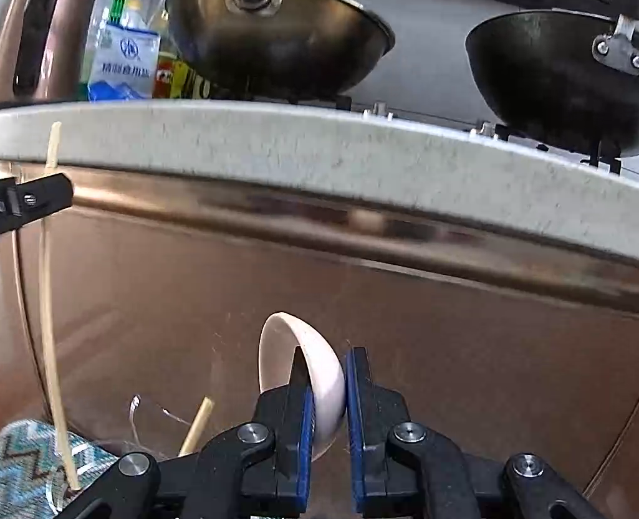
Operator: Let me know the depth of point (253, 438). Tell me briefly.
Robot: 3.0 inches, roughly.
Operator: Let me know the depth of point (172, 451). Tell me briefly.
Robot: 12.4 inches, roughly.
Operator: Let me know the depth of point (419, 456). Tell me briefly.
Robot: 2.7 inches, roughly.
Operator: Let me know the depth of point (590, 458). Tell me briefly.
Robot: 8.9 inches, roughly.
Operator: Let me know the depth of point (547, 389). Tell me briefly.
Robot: 8.7 inches, roughly.
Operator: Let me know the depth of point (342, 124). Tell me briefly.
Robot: 7.9 inches, roughly.
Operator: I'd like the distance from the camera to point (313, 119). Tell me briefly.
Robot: Somewhere near 8.0 inches.
